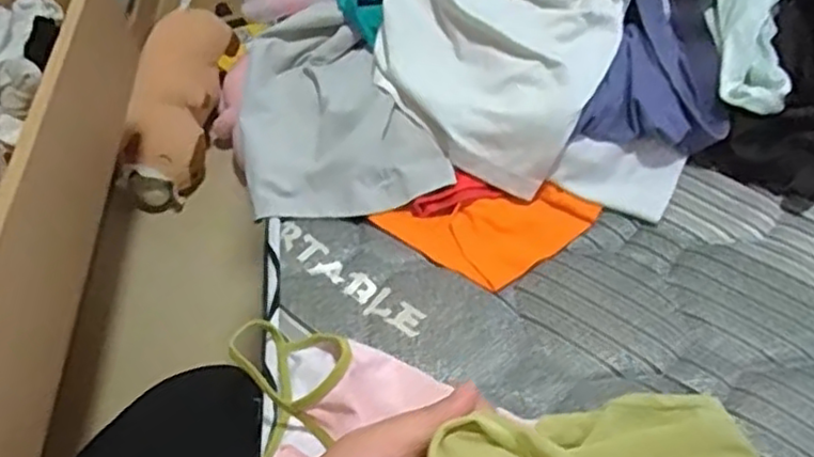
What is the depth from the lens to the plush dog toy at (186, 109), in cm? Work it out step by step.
Edge pixels: (200, 8), (146, 212)
Real size parallel to the image plane ≈ 39.5 cm
Size in the image = √((200 − 146)² + (212 − 8)²) = 211 px
Focal length ≈ 730 px
Distance = focal length × real size ÷ size in the image = 730 × 39.5 ÷ 211 = 136.7 cm
